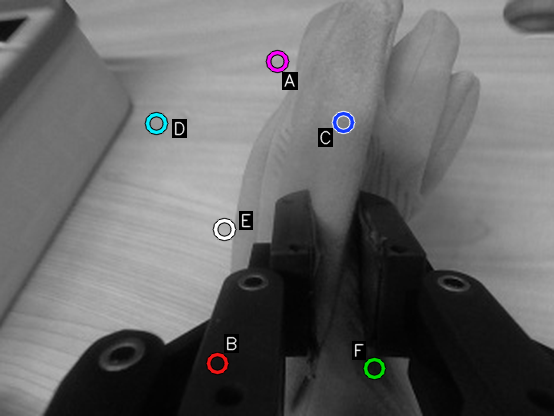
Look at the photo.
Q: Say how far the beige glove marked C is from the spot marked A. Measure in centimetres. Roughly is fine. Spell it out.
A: twenty-two centimetres
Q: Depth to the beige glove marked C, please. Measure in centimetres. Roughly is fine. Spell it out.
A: ten centimetres
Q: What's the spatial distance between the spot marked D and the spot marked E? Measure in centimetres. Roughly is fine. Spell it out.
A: twelve centimetres
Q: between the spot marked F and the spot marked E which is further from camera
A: the spot marked E
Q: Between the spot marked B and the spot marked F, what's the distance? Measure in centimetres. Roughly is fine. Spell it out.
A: five centimetres
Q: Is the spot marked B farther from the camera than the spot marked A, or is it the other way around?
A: the spot marked A
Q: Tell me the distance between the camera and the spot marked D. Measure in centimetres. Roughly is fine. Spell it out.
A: thirty centimetres
